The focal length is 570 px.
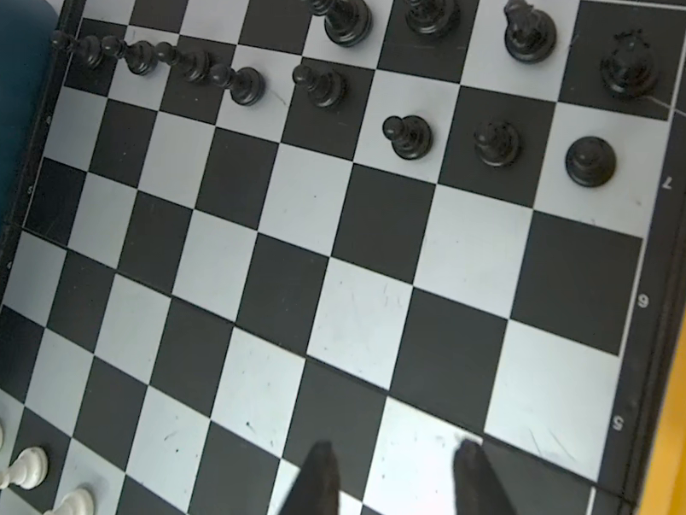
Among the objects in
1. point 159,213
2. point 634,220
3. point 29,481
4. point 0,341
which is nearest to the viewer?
point 634,220

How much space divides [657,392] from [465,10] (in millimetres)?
136

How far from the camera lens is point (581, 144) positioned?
174 millimetres

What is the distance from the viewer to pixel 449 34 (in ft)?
0.669

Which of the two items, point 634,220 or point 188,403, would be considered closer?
point 634,220

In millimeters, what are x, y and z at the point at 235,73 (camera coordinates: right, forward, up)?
(-46, 243, 75)

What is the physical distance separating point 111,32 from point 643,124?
253mm

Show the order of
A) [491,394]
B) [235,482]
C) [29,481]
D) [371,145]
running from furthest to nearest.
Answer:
[29,481] > [235,482] > [371,145] > [491,394]

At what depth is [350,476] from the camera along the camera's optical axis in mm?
222

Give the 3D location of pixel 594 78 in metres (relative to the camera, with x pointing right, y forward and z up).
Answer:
(0.085, 0.180, 0.057)

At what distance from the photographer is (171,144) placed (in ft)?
0.873

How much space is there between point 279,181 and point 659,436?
0.159 meters

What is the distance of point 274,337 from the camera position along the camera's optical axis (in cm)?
23.9

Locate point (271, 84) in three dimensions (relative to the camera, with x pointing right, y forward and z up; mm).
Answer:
(-31, 241, 71)

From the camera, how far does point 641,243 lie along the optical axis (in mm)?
175

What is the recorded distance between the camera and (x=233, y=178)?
249mm

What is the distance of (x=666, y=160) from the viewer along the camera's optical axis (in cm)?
17.1

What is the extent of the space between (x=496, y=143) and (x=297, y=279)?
0.314 ft

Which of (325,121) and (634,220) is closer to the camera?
(634,220)

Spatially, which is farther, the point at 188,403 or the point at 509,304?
the point at 188,403

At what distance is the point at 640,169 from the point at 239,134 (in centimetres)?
16.0

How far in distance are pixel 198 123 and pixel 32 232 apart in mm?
113

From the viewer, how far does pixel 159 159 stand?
26.9cm
